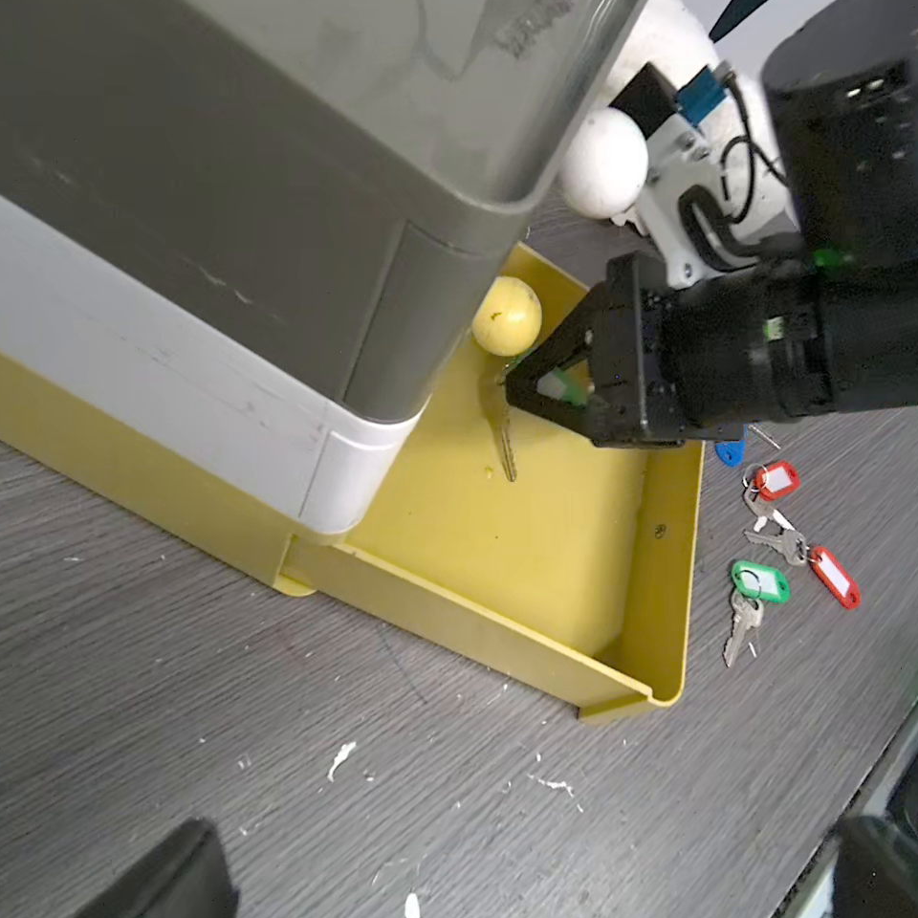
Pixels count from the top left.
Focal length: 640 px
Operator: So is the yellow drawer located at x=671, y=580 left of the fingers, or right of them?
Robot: right
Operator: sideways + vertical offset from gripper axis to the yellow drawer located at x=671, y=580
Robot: 7.7 cm right, 9.6 cm down
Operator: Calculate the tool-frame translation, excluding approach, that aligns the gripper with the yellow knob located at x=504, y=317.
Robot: 0.6 cm left, 3.4 cm up
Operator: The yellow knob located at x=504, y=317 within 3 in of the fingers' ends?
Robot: nope
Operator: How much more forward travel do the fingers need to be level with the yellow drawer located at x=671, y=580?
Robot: 21.1 cm
